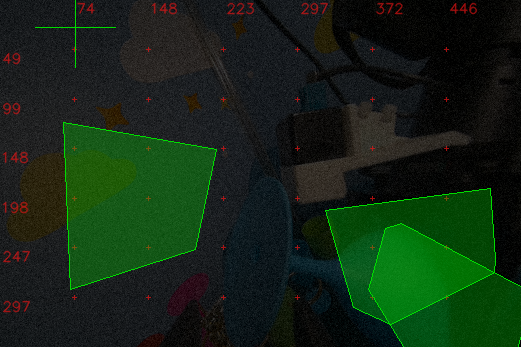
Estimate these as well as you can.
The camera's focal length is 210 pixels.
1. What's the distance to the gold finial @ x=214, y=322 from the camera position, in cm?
roughly 23.1 centimeters
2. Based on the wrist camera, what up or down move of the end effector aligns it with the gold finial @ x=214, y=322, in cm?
14.0 centimeters down
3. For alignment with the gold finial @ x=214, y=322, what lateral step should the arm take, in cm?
3.2 centimeters to the left
